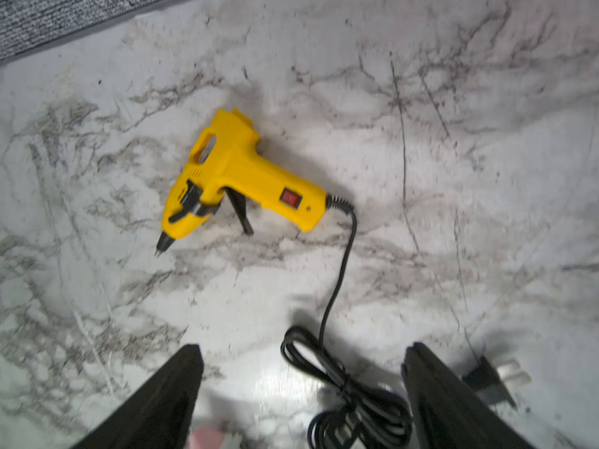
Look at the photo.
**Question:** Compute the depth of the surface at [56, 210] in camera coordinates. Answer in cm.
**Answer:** Approx. 27.6 centimeters

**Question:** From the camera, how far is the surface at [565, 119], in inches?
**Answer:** Approx. 6.1 inches

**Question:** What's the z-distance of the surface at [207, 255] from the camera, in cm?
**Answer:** Approx. 23.2 centimeters

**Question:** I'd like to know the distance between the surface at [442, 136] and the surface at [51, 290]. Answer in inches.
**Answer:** Approx. 16.4 inches

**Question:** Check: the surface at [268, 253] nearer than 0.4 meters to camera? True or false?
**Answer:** True

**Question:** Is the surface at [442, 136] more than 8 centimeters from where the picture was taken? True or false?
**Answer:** True

